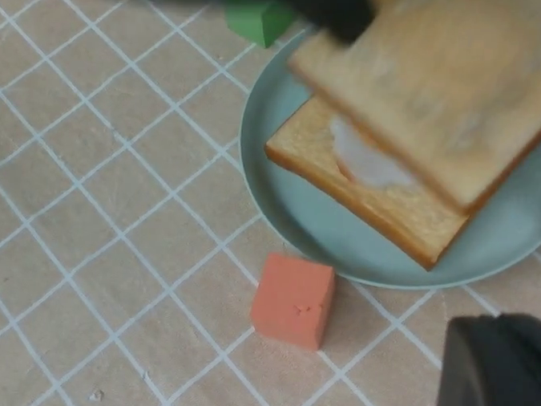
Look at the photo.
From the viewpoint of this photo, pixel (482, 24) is 34.1 cm away.
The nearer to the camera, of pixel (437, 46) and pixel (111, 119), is pixel (437, 46).
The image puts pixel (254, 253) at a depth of 41.4 cm.
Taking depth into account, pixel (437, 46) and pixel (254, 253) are 14.9 cm apart.
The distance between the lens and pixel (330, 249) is 41.0 cm.
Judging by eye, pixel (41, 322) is 40.8 cm from the camera.
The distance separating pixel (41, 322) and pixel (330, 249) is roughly 17.0 cm.
